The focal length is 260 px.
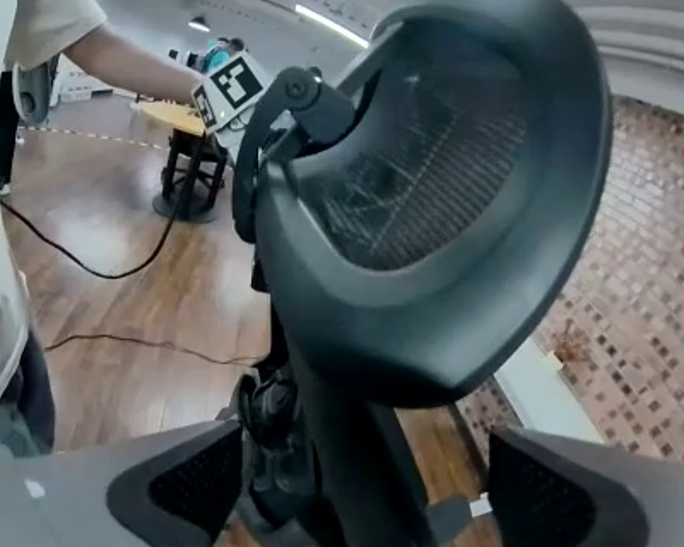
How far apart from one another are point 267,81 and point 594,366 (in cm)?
163.8

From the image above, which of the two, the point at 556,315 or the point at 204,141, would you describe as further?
the point at 204,141

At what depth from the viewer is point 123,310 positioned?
1115mm

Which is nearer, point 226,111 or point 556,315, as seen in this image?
point 226,111

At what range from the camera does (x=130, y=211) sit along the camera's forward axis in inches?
68.07

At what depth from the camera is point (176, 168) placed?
2.298 m

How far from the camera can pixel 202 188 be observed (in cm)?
247.1

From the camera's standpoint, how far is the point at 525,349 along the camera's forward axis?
1.209 metres

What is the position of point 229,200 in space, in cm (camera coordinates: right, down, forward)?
(-116.4, -76.3, 258.0)

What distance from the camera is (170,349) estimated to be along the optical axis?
108.8cm

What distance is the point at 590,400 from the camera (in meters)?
0.855

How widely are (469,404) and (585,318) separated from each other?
2.978ft

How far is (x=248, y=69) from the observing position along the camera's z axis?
26.9cm

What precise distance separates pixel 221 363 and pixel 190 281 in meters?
0.607

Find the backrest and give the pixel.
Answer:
(445, 202)

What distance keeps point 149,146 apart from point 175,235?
81.23 inches

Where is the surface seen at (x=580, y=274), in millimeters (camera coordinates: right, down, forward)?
(1296, -22, 1087)

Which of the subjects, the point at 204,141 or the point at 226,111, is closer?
the point at 226,111
